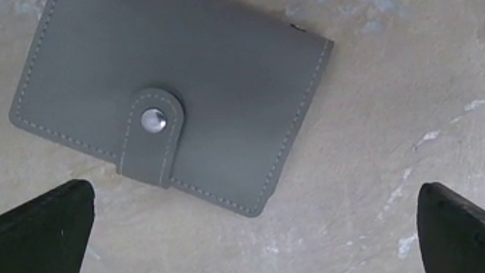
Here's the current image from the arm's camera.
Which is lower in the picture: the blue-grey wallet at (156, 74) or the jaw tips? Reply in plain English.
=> In the picture, the jaw tips appear lower than the blue-grey wallet at (156, 74).
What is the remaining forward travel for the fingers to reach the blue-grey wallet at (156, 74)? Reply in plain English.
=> Along the gripper's pointing direction, the blue-grey wallet at (156, 74) lies ahead of the fingertips by 6.4 centimeters.
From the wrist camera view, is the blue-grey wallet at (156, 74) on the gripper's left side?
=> Yes
